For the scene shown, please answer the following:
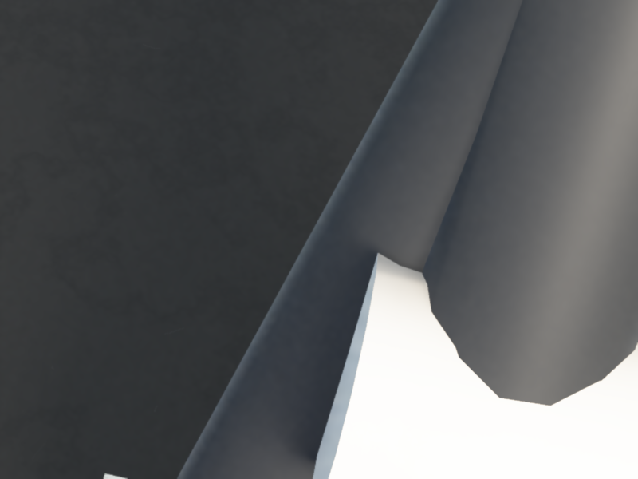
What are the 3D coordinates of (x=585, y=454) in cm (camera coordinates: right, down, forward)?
(5.5, 4.4, 52.0)

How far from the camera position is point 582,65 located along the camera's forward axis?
1.585ft

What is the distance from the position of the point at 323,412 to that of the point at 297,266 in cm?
3.3

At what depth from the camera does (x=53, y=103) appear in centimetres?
78.0

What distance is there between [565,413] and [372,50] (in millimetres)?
312

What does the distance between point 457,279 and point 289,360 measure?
6.2 centimetres

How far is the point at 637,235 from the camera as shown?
0.50 metres

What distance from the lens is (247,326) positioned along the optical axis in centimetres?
74.6

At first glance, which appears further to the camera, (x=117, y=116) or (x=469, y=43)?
(x=117, y=116)

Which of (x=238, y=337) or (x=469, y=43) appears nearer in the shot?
(x=469, y=43)

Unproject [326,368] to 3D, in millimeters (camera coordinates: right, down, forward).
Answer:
(2, 28, 557)

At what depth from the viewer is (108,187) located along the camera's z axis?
766mm

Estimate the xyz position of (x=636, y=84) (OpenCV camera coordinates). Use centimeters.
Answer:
(6.1, -3.0, 48.3)

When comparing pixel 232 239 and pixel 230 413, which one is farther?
pixel 232 239

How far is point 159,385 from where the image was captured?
2.390 ft

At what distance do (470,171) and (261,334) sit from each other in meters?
0.09

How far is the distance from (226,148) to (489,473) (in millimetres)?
279

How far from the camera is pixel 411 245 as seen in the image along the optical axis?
0.53 m

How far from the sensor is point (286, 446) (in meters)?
0.57

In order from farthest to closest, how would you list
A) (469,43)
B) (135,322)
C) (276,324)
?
(135,322) > (276,324) > (469,43)

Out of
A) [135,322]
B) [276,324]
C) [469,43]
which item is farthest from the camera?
[135,322]

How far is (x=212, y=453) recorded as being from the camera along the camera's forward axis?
0.60 metres
